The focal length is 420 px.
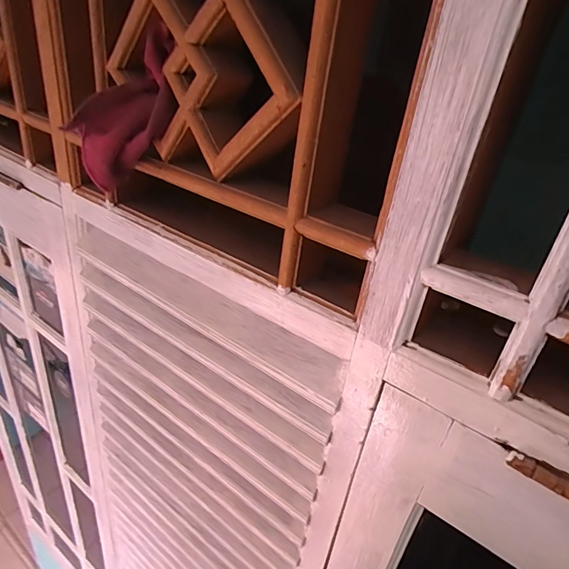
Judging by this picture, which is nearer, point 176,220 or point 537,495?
point 537,495

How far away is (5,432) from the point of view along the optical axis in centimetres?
128.2

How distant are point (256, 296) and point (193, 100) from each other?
18.5cm

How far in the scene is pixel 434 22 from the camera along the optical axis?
0.244m

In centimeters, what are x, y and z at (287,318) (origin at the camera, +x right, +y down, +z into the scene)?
(0.3, 3.1, 38.4)

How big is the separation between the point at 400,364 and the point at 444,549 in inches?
34.59

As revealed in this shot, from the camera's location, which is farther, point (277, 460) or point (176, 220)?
point (176, 220)

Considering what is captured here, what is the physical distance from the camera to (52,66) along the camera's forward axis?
0.514 m

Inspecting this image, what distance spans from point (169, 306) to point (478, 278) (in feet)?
1.092

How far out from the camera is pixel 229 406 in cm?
49.2

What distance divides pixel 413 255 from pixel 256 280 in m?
0.156

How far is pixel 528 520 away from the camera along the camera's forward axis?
0.318 metres

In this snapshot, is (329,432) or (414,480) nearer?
(414,480)

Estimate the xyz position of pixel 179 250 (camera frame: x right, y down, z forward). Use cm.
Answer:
(-11.1, -3.6, 44.9)

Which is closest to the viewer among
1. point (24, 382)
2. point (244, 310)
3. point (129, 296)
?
point (244, 310)

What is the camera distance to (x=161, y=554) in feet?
2.619

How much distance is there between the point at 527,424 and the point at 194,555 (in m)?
0.624

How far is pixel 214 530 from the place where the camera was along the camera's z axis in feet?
2.045

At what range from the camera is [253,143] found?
1.165ft

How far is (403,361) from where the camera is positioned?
12.98 inches

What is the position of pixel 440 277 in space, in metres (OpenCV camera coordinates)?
(0.108, -0.005, 0.292)

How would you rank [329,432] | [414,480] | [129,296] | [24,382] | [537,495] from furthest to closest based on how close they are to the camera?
[24,382]
[129,296]
[329,432]
[414,480]
[537,495]

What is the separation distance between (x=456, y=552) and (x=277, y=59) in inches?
42.40
